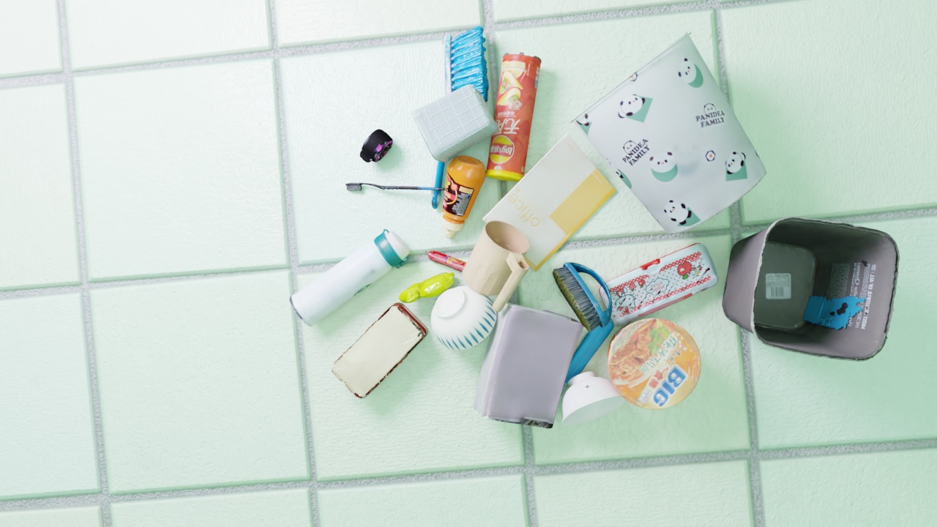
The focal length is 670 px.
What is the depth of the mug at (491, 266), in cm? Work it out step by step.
Edges: (518, 229), (479, 293)
Real size parallel to the image plane ≈ 12.6 cm
Size in pixels = √((518 - 479)² + (293 - 229)²) = 75 px
Distance = focal length · real size / size in pixels = 670 · 12.6 / 75 = 112.6 cm
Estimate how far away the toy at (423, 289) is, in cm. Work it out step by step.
Edges: (399, 300), (455, 277)
Real size parallel to the image plane ≈ 10.6 cm
Size in pixels = √((455 - 399)² + (300 - 277)²) = 61 px
Distance = focal length · real size / size in pixels = 670 · 10.6 / 61 = 116.4 cm
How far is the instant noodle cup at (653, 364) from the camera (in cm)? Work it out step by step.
Edges: (607, 363), (700, 363)
Real size parallel to the image plane ≈ 16.0 cm
Size in pixels = 700 - 607 = 93 px
Distance = focal length · real size / size in pixels = 670 · 16.0 / 93 = 115.3 cm
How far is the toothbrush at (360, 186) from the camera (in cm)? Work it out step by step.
Edges: (345, 186), (442, 187)
Real size parallel to the image plane ≈ 17.3 cm
Size in pixels = √((442 - 345)² + (187 - 186)²) = 97 px
Distance = focal length · real size / size in pixels = 670 · 17.3 / 97 = 119.5 cm
